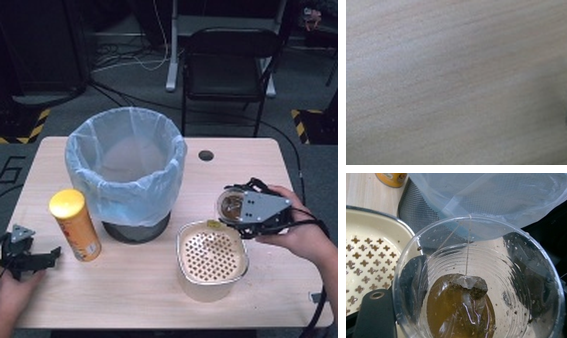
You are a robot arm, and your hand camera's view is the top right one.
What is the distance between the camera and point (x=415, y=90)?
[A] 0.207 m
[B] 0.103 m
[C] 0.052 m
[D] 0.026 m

[B] 0.103 m

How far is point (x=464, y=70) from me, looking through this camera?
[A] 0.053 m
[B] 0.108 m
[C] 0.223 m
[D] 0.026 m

[B] 0.108 m

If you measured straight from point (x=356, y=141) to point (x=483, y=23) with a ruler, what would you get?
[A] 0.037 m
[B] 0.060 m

[B] 0.060 m

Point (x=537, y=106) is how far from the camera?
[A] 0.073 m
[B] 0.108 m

[B] 0.108 m

